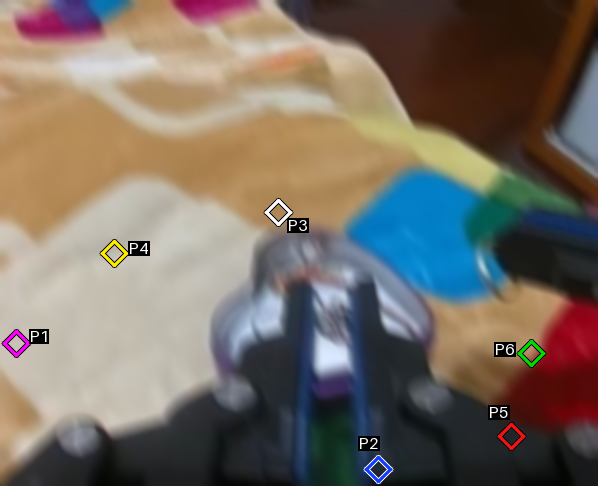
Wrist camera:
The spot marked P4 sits 286 millimeters from the camera.
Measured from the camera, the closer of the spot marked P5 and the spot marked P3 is the spot marked P5.
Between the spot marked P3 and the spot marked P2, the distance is 251 millimeters.
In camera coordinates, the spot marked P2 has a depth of 72 millimeters.
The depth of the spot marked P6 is 242 millimeters.
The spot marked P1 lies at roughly 236 millimeters from the camera.
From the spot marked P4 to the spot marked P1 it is 81 millimeters.
